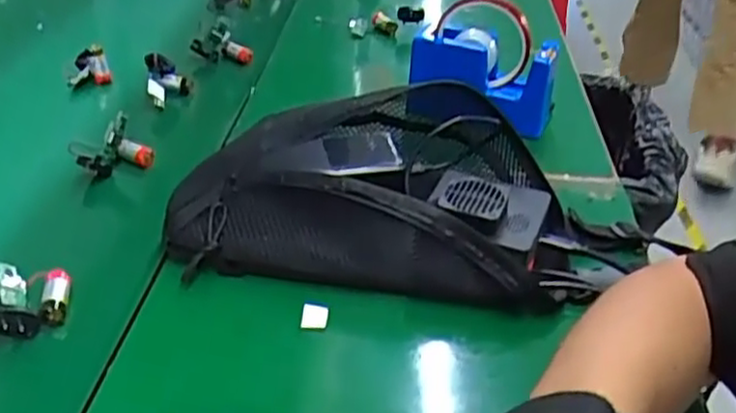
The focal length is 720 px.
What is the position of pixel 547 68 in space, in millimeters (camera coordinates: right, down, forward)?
(160, -123, 641)

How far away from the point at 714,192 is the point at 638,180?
1.144 metres

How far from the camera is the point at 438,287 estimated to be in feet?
1.527

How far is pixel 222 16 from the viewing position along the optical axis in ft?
3.092

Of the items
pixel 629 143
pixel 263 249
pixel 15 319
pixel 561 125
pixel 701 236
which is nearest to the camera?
pixel 15 319

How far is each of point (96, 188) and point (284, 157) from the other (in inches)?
7.71

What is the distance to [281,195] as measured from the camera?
18.82 inches

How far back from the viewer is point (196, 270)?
48.1 cm

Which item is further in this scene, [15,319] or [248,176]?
[248,176]

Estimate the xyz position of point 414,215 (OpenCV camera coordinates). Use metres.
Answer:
(0.030, 0.006, 0.455)

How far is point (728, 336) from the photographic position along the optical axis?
0.321 meters

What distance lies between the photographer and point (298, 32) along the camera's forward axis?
87.2 cm

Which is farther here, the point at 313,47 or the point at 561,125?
the point at 313,47

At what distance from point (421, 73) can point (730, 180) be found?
5.266ft

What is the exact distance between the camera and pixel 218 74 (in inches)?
32.04

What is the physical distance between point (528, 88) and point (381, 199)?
26.3 cm

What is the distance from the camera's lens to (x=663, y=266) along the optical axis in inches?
14.57

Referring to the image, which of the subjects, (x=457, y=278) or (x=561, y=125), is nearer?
(x=457, y=278)

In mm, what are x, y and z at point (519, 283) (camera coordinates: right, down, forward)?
(94, 48, 447)

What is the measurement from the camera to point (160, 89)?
68.7cm

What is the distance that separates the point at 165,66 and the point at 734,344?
560 millimetres

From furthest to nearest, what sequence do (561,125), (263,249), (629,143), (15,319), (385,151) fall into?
(629,143) → (561,125) → (385,151) → (263,249) → (15,319)

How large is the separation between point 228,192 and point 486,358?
7.95 inches
